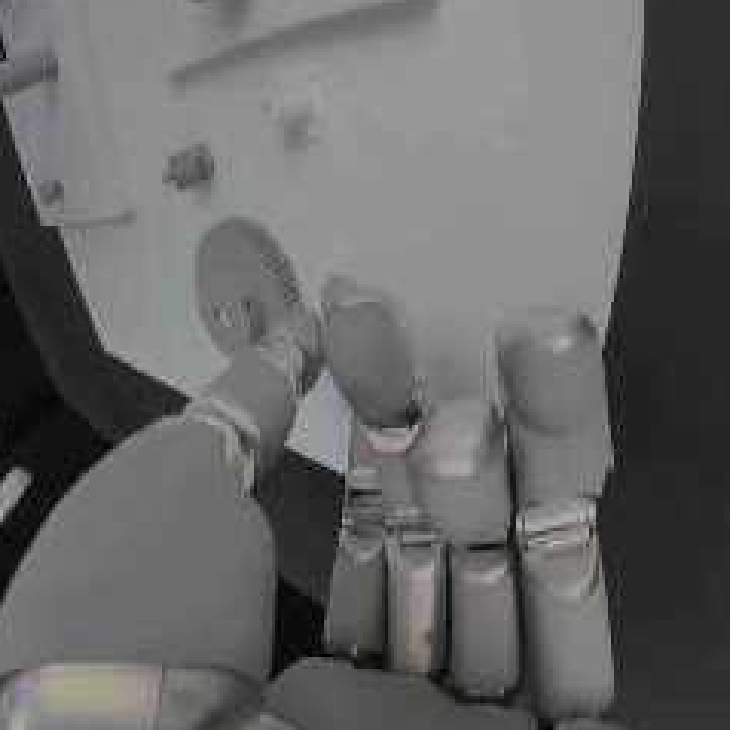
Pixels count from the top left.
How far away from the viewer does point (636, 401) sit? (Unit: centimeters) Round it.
12

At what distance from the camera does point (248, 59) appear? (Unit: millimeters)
132

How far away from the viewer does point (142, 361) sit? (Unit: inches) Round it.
12

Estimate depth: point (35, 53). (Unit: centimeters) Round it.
16

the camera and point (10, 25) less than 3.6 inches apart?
no

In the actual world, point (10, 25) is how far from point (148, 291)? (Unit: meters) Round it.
0.20

